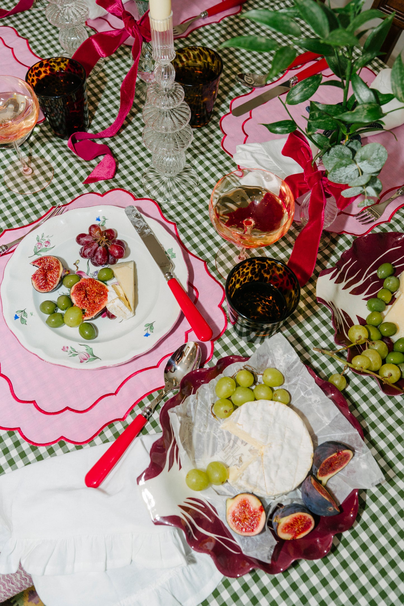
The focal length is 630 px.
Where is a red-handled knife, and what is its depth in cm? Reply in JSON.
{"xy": [168, 276], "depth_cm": 79.8}
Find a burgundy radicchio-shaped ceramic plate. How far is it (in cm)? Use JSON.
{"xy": [206, 516], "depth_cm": 67.0}
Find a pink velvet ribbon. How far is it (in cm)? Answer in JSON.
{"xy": [315, 208], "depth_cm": 78.8}
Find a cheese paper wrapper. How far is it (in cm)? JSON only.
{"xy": [234, 449], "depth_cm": 70.0}
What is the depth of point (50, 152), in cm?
93.0
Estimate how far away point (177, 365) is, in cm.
75.5
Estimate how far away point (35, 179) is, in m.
0.904
